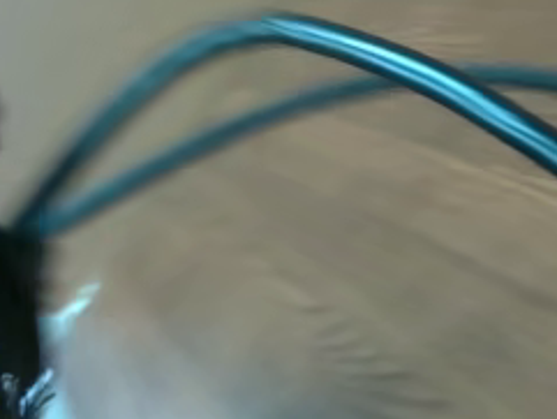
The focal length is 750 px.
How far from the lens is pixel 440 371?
0.505 m

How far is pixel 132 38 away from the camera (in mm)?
997

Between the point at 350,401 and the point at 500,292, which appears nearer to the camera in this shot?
the point at 500,292

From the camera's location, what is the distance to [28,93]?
965 millimetres

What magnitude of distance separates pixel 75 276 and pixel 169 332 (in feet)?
0.957

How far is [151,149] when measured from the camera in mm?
1044

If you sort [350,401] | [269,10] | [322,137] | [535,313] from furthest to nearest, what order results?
[269,10], [322,137], [350,401], [535,313]

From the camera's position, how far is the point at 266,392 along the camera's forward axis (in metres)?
0.643

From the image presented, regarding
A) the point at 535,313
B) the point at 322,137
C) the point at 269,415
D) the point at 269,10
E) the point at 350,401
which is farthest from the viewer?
the point at 269,10

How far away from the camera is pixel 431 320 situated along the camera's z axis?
534mm

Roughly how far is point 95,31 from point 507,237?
65.1cm

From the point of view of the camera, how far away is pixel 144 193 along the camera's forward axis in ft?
3.559

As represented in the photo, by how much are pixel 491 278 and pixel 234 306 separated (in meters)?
0.308

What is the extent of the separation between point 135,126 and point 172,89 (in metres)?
0.069

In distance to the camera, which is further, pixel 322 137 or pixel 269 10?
pixel 269 10

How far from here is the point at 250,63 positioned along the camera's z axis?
1.037 meters

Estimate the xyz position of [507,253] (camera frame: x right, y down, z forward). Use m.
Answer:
(0.159, 0.031, 0.507)

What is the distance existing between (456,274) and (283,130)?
371 millimetres

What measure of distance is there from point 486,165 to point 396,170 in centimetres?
10.6

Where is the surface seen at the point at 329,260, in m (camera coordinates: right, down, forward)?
(0.047, 0.044, 0.668)

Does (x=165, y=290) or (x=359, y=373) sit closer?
(x=359, y=373)

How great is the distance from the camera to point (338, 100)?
0.745 meters

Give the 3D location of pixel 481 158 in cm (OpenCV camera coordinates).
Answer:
(16.1, -4.0, 57.5)
